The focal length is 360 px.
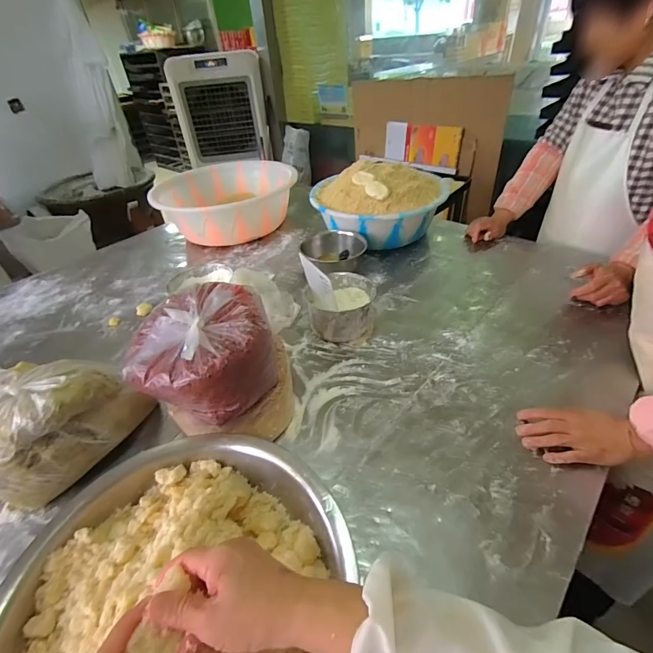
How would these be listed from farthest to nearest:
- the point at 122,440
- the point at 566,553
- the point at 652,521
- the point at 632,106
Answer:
the point at 632,106, the point at 652,521, the point at 122,440, the point at 566,553

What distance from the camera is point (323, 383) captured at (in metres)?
0.685

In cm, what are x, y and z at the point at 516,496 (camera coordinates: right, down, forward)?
(26.5, 23.6, 49.8)

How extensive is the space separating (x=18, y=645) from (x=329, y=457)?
394 millimetres

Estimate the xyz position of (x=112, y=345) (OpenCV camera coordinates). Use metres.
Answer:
(-0.495, 0.043, 0.828)

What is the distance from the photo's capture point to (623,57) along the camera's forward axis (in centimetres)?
85.7

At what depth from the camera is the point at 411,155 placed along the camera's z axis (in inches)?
100.81

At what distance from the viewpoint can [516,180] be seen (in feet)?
3.544

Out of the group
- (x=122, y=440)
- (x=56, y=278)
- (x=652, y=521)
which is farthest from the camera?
(x=56, y=278)

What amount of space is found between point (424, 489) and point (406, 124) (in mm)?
2551

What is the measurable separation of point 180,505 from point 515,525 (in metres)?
0.428

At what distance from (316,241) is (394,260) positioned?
23.7 cm

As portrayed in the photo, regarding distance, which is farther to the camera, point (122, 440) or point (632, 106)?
point (632, 106)

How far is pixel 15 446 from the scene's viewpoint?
0.486 meters

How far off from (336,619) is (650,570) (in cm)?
84.8

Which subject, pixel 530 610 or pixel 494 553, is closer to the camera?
pixel 530 610

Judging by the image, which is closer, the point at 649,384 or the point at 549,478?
the point at 549,478

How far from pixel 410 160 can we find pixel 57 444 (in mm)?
2659

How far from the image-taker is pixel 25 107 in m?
2.051

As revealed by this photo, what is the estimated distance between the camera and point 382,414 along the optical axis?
2.046ft

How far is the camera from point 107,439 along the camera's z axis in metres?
0.578

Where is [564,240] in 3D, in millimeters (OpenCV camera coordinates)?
(717, -260, 1076)

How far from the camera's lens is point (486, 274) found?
36.43 inches
